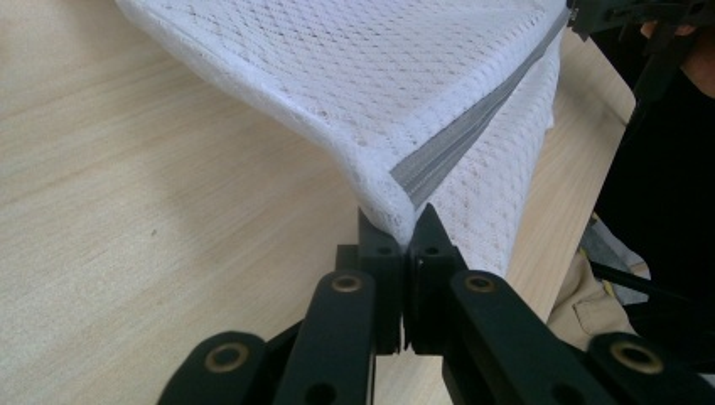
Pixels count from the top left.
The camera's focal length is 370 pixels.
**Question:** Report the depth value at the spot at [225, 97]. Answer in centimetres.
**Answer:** 16.5 centimetres

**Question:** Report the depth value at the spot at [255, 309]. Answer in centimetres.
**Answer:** 13.7 centimetres

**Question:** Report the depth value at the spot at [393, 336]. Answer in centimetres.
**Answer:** 8.0 centimetres

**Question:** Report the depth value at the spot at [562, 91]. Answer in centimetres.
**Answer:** 36.9 centimetres

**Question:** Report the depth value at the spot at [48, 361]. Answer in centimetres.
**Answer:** 10.3 centimetres

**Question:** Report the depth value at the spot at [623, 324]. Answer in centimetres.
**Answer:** 34.5 centimetres

